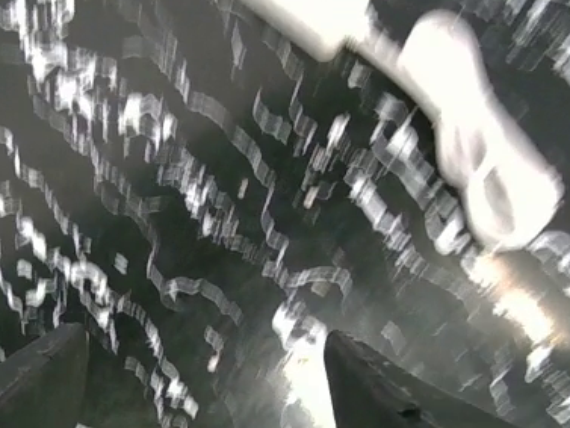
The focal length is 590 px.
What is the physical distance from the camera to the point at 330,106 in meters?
0.453

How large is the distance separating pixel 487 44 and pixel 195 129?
0.231m

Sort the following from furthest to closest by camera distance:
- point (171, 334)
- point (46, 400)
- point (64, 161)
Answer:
1. point (64, 161)
2. point (171, 334)
3. point (46, 400)

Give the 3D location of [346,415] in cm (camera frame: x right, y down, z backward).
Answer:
(1.4, 4.5, -13.0)

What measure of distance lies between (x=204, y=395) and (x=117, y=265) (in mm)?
109

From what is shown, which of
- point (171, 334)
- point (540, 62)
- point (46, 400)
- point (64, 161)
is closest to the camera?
point (46, 400)

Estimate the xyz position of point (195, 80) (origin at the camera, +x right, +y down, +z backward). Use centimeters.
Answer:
(-6.8, -10.0, -45.1)

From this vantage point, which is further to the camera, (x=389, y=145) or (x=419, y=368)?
(x=389, y=145)

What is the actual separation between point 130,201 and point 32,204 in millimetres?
72

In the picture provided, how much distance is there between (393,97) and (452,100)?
4.6cm

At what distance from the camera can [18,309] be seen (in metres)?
0.389

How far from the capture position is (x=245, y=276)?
1.348 feet

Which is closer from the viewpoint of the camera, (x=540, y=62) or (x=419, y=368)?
(x=419, y=368)

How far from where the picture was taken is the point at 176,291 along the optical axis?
403 mm

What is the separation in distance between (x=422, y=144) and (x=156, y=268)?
0.213 meters

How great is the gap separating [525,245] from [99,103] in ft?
1.069

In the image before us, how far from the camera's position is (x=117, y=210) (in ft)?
1.365

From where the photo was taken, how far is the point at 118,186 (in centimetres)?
42.1

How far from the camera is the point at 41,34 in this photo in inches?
17.77

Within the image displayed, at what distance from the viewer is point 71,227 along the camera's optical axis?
1.344 ft

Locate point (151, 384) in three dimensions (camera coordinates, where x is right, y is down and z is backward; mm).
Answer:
(-90, 115, -383)

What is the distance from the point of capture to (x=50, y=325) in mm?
388

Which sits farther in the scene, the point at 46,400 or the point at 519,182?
the point at 519,182
